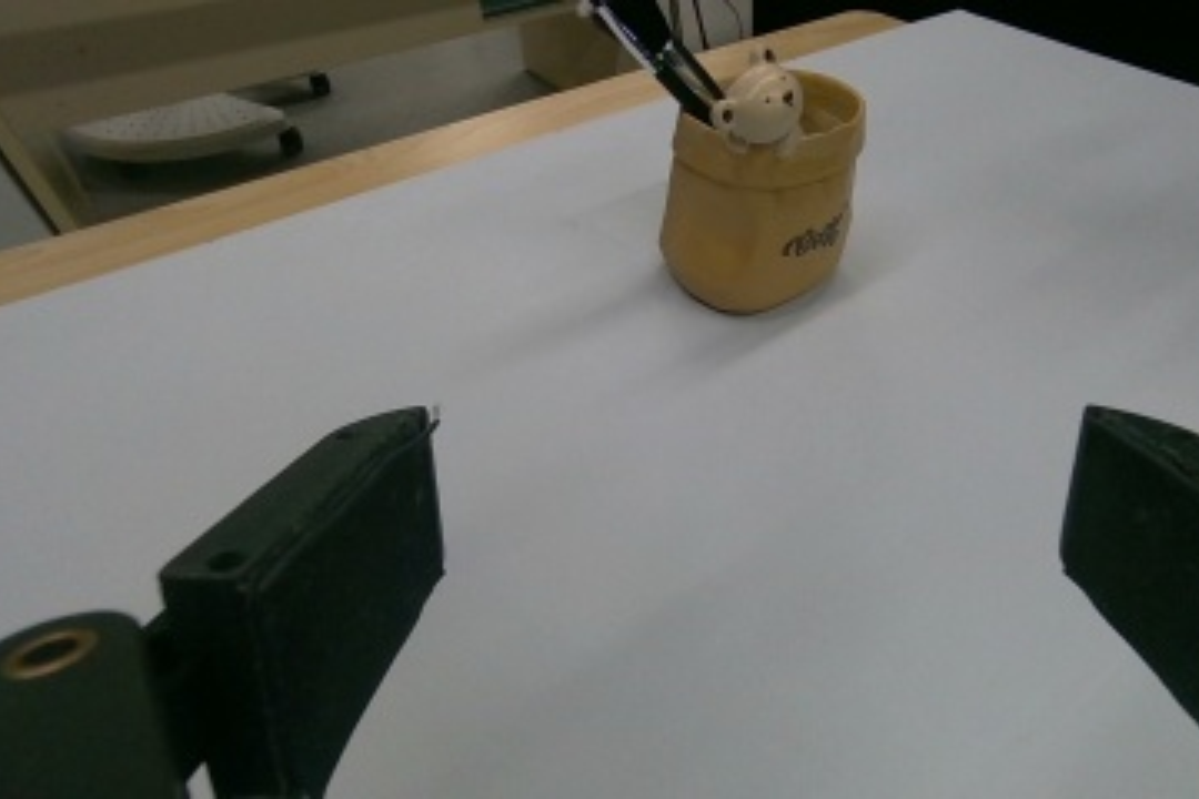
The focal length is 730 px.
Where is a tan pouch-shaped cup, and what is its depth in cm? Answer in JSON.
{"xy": [757, 221], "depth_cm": 28.4}
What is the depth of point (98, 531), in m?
0.235
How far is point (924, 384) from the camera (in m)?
0.286
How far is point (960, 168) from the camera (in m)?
0.416
